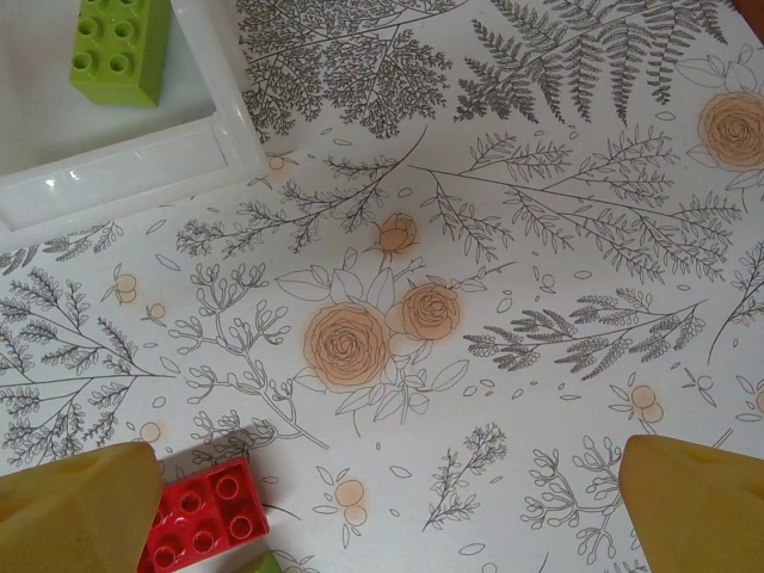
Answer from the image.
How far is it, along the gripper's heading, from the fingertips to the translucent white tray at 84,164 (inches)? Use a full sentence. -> Along the gripper's pointing direction, the translucent white tray at 84,164 lies ahead of the fingertips by 4.4in.
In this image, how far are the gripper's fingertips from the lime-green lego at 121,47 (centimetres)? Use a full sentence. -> From the fingertips, the distance to the lime-green lego at 121,47 comes to 22.0cm.
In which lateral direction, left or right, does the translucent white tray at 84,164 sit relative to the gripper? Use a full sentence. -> Aligning the TCP with the translucent white tray at 84,164 requires a shift to the left.
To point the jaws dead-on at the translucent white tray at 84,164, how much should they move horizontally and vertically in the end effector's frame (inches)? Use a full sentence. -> The in-plane displacement from the gripper axis to the translucent white tray at 84,164 amounts to 4.6in to the left and 1.5in up.
